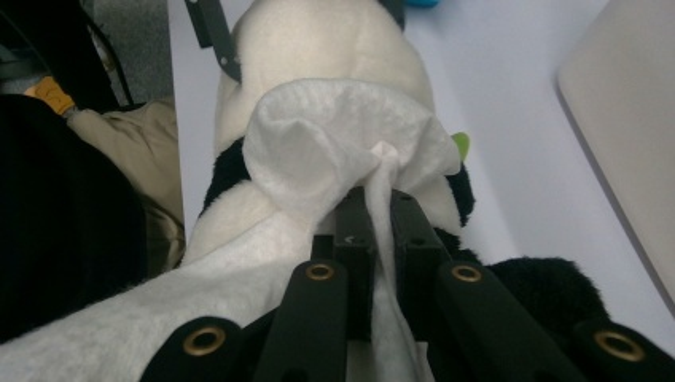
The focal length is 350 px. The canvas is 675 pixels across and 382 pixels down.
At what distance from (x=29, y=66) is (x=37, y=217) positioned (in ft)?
3.976

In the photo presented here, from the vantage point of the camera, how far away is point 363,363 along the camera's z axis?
72mm

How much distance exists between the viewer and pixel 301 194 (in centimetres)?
10.1

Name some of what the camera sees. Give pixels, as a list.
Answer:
- bunched white wipe (333, 136)

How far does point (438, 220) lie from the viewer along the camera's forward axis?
0.421ft

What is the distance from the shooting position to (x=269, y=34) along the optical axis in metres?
0.161

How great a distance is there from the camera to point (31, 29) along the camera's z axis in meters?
0.411

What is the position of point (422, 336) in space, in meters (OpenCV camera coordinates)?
(0.019, 0.032, 0.077)

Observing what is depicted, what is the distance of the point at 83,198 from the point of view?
294mm

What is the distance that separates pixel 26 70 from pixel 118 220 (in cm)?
120.1

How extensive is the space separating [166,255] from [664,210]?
413mm

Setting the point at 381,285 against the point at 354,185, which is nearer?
the point at 381,285

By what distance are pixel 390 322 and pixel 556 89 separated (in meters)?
0.311

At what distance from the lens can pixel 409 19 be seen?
0.326 metres

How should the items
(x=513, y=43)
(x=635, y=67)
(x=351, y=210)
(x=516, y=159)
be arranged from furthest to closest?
1. (x=513, y=43)
2. (x=516, y=159)
3. (x=635, y=67)
4. (x=351, y=210)

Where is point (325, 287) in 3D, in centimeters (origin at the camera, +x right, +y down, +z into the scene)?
(-0.2, 1.8, 6.5)

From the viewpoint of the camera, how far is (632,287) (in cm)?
23.4

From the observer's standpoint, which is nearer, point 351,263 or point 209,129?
point 351,263
